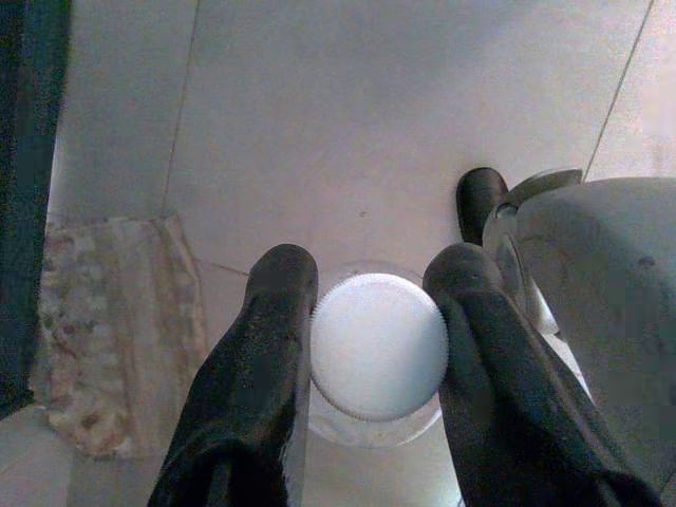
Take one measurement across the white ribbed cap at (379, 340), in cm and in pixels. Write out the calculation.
True size: about 2.8 cm
Opposite edges: (379, 273), (379, 421)
Apparent size = 421 - 273 = 148 px
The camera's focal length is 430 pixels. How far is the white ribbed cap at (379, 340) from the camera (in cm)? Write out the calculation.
Depth = focal length * true size / apparent size = 430 * 2.8 / 148 = 8.1 cm
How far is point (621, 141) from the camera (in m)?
0.559
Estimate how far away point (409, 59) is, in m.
0.571
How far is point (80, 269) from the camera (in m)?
0.690
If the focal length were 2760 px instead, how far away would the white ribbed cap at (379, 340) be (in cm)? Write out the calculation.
Depth = focal length * true size / apparent size = 2760 * 2.8 / 148 = 52.2 cm
